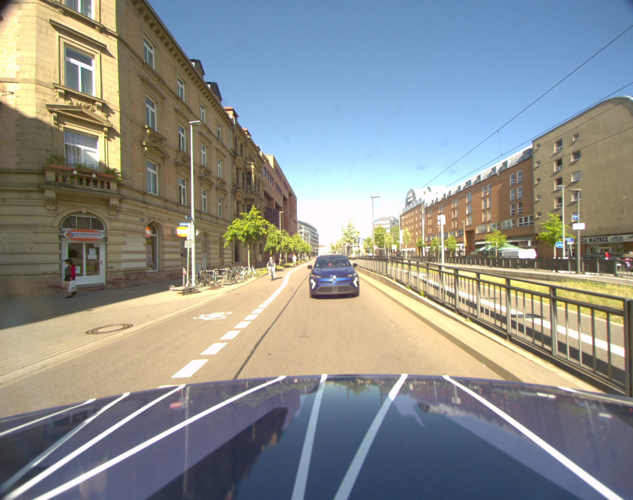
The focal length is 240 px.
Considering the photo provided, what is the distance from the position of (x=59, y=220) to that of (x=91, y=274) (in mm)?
4465

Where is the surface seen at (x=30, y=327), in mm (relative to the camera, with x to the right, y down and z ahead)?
(-7603, 2076, 6533)

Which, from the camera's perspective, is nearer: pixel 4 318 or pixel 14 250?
pixel 4 318

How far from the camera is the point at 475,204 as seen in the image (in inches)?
2103

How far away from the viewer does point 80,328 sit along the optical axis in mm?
6118

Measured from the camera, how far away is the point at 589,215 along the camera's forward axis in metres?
29.1

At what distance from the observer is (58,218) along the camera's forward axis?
10.8 m

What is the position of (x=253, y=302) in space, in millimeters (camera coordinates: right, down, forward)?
(-2329, 1996, 8895)

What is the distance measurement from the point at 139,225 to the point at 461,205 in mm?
66447

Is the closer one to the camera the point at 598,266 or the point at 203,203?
the point at 598,266

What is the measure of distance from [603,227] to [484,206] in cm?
2416

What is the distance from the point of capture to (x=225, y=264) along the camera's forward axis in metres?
24.1

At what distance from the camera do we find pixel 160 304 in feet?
30.1

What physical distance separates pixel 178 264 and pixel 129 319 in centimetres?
1065

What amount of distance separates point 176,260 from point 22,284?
6809 mm

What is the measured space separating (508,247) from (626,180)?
48.1ft

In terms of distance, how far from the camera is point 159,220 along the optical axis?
49.2 ft

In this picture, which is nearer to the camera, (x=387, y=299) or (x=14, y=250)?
(x=387, y=299)

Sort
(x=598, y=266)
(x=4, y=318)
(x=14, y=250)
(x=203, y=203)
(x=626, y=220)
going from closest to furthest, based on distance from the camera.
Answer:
(x=4, y=318), (x=14, y=250), (x=598, y=266), (x=203, y=203), (x=626, y=220)

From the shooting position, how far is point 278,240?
31.0m

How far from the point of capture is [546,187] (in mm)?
35079

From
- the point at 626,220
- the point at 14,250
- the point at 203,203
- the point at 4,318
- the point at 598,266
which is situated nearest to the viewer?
the point at 4,318

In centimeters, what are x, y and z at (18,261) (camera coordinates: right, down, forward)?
(-1236, 50, 1031)
